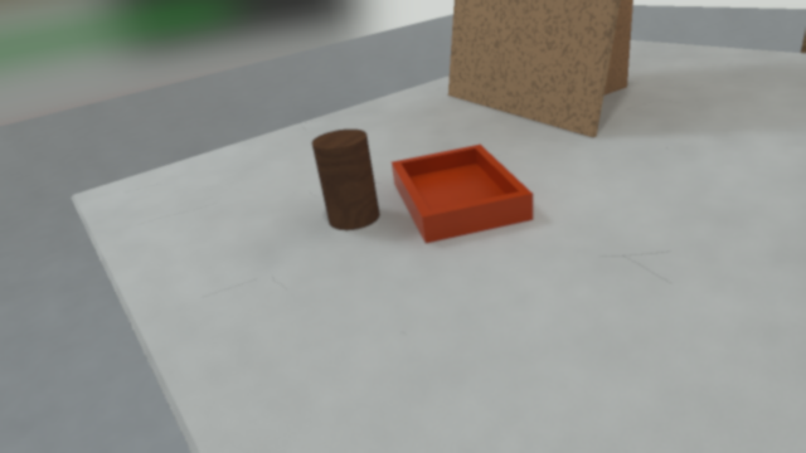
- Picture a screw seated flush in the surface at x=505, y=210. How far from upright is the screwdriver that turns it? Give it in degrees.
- 90°
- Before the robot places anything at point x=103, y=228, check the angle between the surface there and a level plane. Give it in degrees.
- 0°
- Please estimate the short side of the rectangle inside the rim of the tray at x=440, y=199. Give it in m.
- 0.05 metres
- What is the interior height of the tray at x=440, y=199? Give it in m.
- 0.01 metres
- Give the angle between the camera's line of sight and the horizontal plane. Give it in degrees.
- 28°
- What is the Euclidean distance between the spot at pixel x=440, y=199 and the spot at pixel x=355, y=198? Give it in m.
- 0.05 metres
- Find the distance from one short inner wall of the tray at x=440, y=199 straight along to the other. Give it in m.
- 0.07 metres
